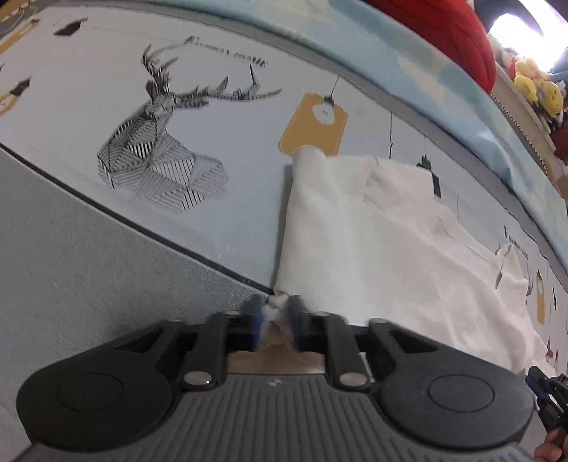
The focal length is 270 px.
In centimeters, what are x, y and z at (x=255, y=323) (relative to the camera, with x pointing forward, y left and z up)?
(10.3, 0.9, -3.5)

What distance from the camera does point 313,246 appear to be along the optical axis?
0.183 metres

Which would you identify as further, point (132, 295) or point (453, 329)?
point (453, 329)

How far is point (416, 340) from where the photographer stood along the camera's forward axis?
7.6 centimetres

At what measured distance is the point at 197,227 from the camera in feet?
0.614

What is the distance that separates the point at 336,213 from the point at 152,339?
0.158 meters

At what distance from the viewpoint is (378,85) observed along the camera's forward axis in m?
0.353

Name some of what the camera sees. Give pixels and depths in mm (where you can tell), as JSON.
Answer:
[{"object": "printed bed sheet", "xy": [230, 170], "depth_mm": 213}, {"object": "small white garment", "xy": [355, 241], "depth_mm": 203}, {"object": "plain grey band", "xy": [71, 266]}]

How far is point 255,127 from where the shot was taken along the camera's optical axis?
0.782 ft

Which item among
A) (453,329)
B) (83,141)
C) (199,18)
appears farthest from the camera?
(199,18)

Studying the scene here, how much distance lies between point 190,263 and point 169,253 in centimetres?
1.6

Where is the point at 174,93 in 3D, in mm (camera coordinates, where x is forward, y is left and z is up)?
(225, 104, 146)

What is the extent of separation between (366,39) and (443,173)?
28.4 centimetres

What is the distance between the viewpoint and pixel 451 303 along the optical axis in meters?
0.215

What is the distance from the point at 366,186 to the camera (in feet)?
0.739

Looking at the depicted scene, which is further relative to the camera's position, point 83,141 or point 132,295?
point 83,141

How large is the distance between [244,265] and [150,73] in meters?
0.235

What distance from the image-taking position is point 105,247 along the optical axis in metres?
0.160
